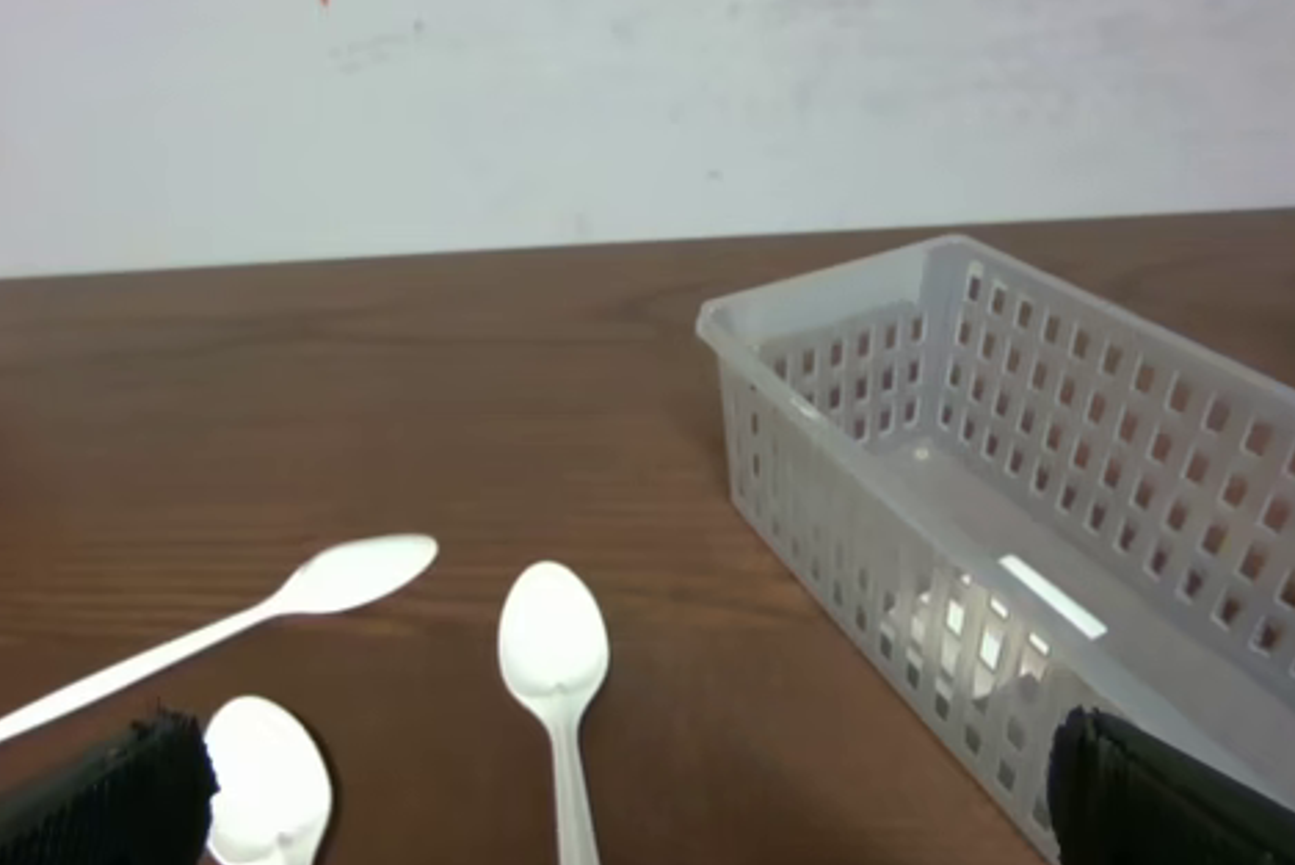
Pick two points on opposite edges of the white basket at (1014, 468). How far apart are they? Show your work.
Actual size ≈ 15.3 cm
Opposite edges: (1004, 809), (1217, 356)
Size in pixels = √((1217 - 1004)² + (809 - 356)²) = 501 px
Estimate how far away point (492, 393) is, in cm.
46.6
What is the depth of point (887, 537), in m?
0.26
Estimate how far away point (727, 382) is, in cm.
32.7
